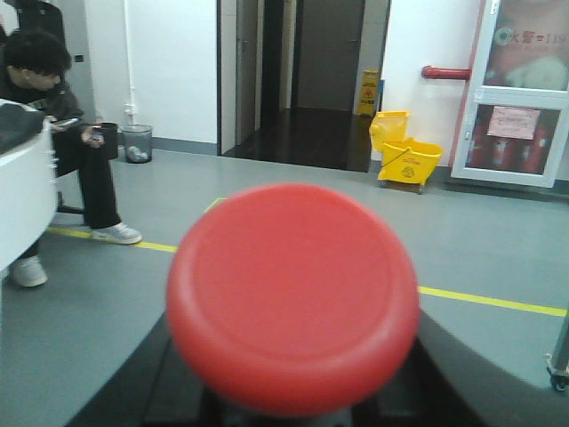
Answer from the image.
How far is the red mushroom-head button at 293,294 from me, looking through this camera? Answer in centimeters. It's roughly 7.2 cm from the lens.
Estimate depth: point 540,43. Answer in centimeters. It's about 284.3 cm away.
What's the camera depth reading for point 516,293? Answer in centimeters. Roughly 204.1 cm from the viewpoint.
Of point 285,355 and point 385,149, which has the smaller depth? Going with point 285,355.
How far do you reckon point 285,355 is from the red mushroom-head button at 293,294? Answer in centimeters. Roughly 1.0 cm.
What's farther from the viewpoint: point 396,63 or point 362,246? It's point 396,63.
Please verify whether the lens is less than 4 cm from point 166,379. no
